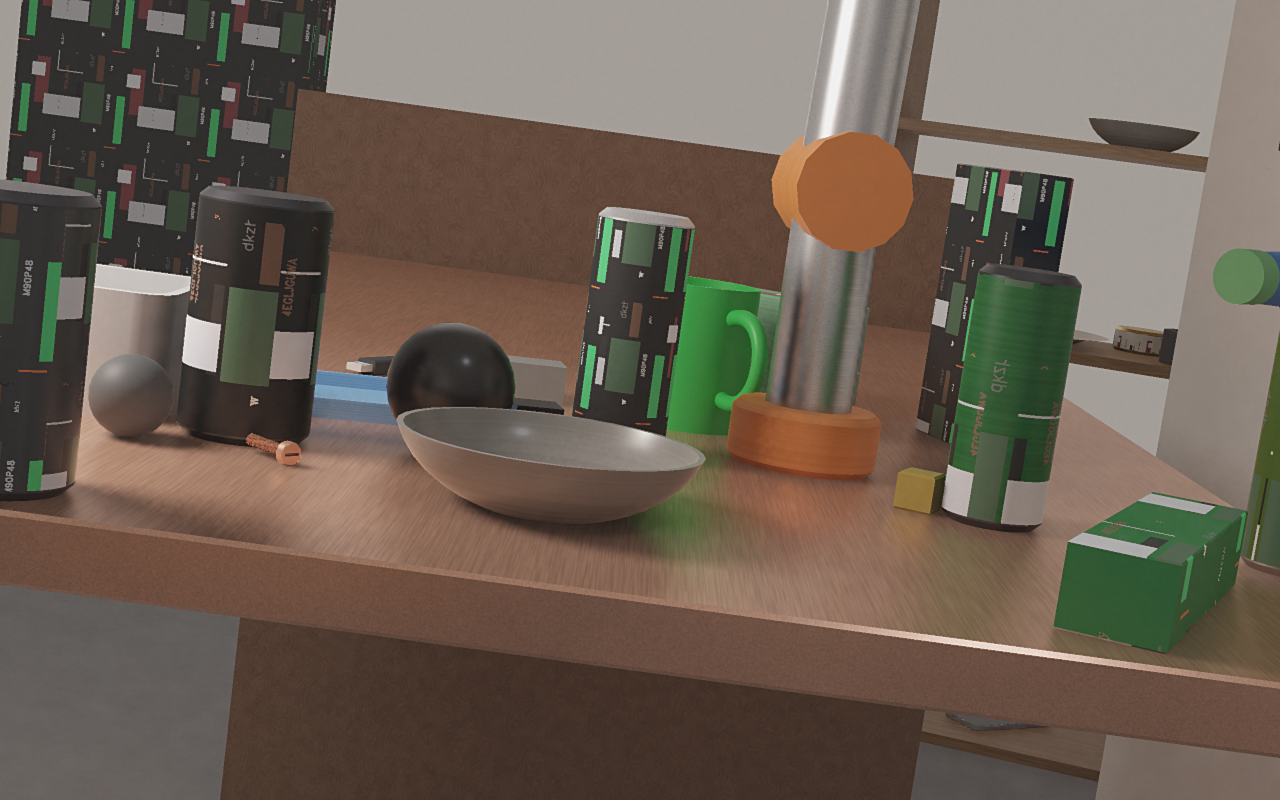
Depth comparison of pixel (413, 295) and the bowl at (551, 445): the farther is pixel (413, 295).
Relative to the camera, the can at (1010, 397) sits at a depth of 1.0 m.
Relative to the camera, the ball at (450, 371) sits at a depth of 1.0 m.
